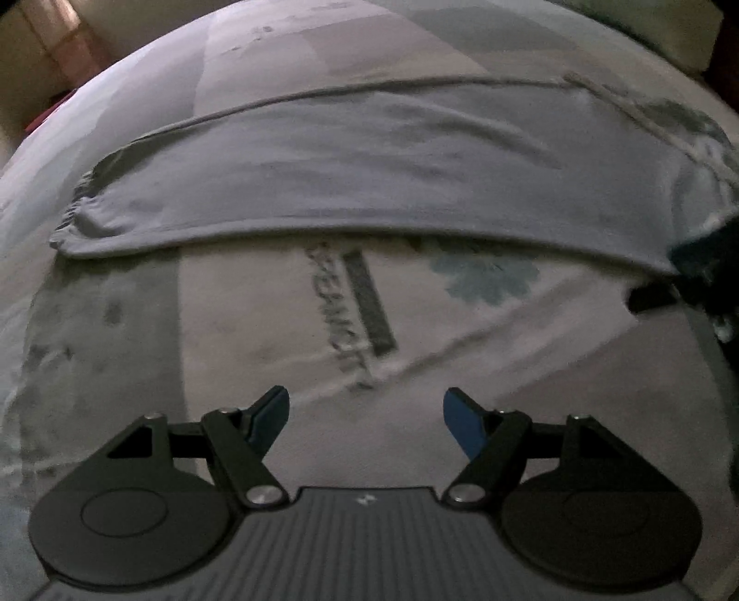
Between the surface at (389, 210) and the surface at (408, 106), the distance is 129 mm.
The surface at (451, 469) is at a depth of 147 mm.
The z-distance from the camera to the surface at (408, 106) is 262 mm.
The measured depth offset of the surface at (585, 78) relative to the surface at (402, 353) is 104 mm.
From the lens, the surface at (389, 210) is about 211 mm away.
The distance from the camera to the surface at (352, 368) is 173 mm.
